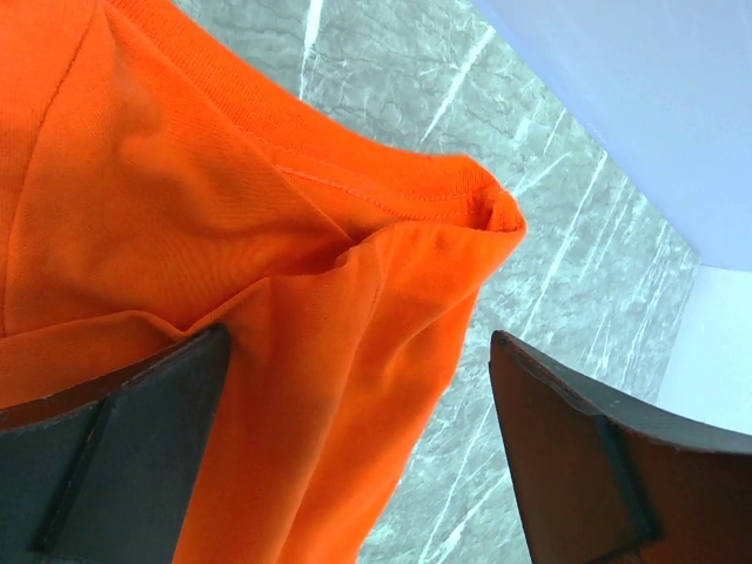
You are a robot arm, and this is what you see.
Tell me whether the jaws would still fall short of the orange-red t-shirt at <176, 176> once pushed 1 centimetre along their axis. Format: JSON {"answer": true}
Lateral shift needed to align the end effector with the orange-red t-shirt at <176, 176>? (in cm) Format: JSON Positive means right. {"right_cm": -5}
